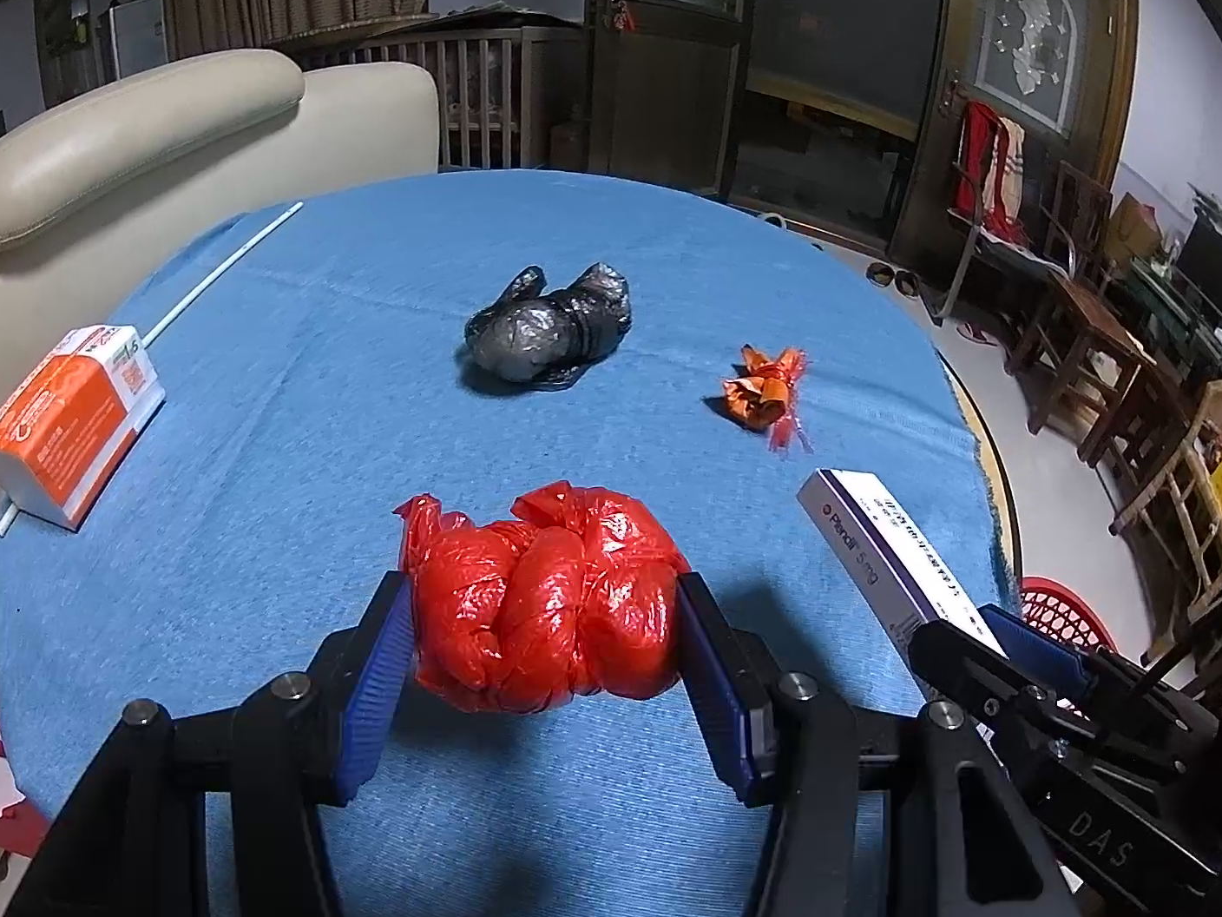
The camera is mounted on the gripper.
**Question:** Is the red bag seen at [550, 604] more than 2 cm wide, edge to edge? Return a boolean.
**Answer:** True

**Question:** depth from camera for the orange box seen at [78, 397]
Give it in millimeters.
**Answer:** Around 245 mm

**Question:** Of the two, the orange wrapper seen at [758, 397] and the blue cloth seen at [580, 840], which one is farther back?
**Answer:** The orange wrapper

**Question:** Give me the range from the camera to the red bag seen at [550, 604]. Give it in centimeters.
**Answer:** Around 10.4 cm

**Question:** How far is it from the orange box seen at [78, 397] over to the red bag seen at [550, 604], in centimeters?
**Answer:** Around 33.3 cm

